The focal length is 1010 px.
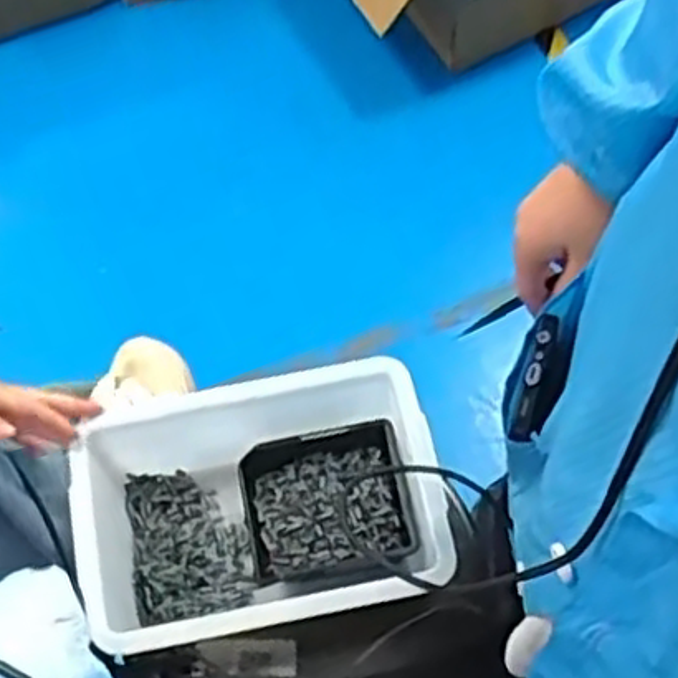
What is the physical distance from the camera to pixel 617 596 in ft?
1.422

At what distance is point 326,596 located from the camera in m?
0.729

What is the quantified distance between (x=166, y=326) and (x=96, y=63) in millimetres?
440

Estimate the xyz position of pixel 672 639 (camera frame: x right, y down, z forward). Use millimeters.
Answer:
(136, 122, 399)

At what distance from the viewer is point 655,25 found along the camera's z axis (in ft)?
1.647

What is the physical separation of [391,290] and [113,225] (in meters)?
0.465

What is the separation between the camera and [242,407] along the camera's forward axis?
32.48 inches

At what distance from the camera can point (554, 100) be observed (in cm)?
54.8

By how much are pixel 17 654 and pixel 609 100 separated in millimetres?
1039

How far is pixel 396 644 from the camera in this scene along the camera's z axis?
760 millimetres

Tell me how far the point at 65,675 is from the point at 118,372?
0.474m

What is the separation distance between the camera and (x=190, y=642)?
28.41 inches

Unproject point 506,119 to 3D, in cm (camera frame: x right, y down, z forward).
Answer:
(26.4, -33.6, 167.4)

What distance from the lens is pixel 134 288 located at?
1.634 m

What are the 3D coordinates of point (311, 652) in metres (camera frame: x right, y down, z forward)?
(-0.021, 0.241, 0.753)

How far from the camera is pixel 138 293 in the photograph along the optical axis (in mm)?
1638

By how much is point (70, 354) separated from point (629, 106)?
1263mm
